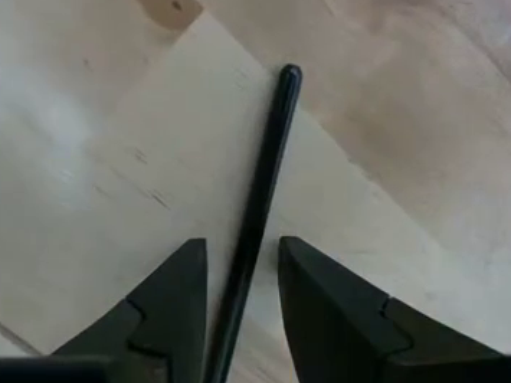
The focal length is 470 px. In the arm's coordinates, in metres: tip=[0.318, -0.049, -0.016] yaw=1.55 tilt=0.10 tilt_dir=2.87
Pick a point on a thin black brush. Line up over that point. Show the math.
Thin black brush: at (269, 157)
Where the gripper would land: (252, 262)
Error right in the image ≈ 0.003 m
Error up in the image ≈ 0.025 m
Image right, in the arm's axes = (cos(yaw), sin(yaw)) = (cos(1.55), sin(1.55)) = (0.021, 1.000)
Image up, in the arm's axes = (-sin(yaw), cos(yaw)) = (-1.000, 0.021)
Move = error right × image right + error up × image up = 0.003 × (0.021, 1.000) + 0.025 × (-1.000, 0.021) = (-0.025, 0.004) m
Target = tip + move = (0.318, -0.049) + (-0.025, 0.004) = (0.293, -0.045) m
Distance to move = √((-0.025)² + 0.004²) = 0.025 m
Lined up before moving (within 0.02 m)? 0.025 ≥ 0.02, so no
